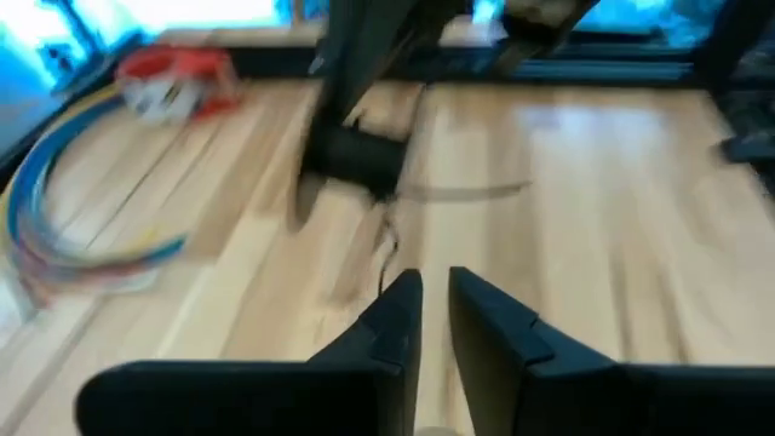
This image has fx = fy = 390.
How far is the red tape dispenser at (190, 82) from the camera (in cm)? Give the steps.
Actual size ≈ 12.8 cm
Edges: (120, 86), (236, 80)
Size in pixels = √((236 − 120)² + (86 − 80)²) = 116 px
Depth = focal length × actual size / size in pixels = 390 × 12.8 / 116 = 43.0 cm
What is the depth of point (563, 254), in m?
0.309
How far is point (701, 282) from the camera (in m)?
0.284
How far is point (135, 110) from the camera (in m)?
0.464
